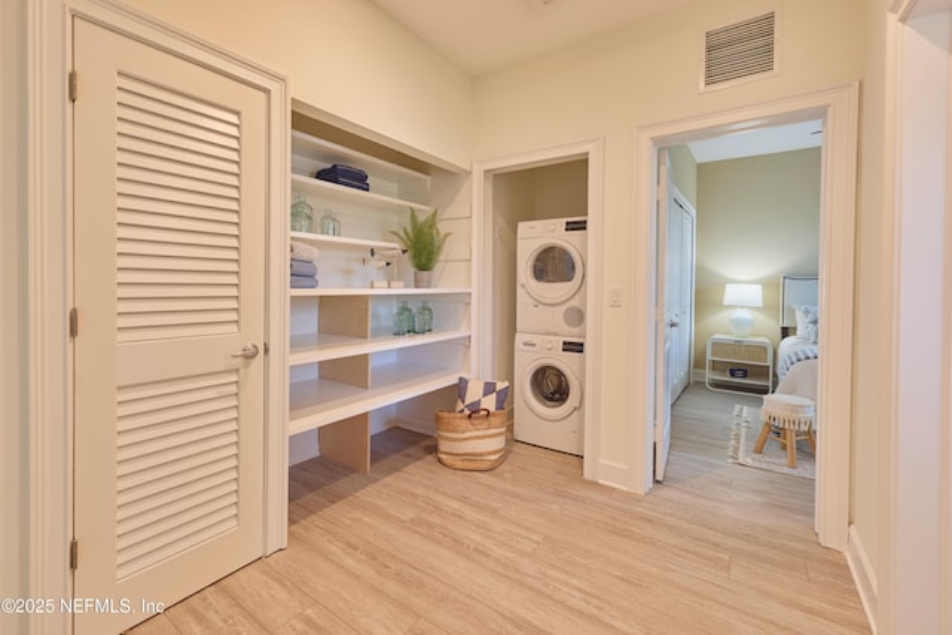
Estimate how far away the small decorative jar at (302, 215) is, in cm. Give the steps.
Endpoints: (302, 196), (302, 232)
Real span ≈ 21.4 cm
Span in the image = 232 - 196 = 36 px
Focal length ≈ 410 px
Distance from the camera = focal length · real span / span in the image = 410 · 21.4 / 36 = 243.7 cm
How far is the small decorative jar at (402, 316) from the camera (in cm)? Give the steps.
Endpoints: (404, 300), (404, 335)
Real span ≈ 24.8 cm
Span in the image = 335 - 300 = 35 px
Distance from the camera = focal length · real span / span in the image = 410 · 24.8 / 35 = 290.5 cm
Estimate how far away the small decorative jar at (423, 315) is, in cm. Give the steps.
Endpoints: (424, 300), (423, 333)
Real span ≈ 24.9 cm
Span in the image = √((424 - 423)² + (333 - 300)²) = 33 px
Distance from the camera = focal length · real span / span in the image = 410 · 24.9 / 33 = 309.4 cm
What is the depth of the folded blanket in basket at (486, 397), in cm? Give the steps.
Endpoints: (457, 394), (509, 394)
Real span ≈ 35.4 cm
Span in the image = 509 - 457 = 52 px
Distance from the camera = focal length · real span / span in the image = 410 · 35.4 / 52 = 279.1 cm
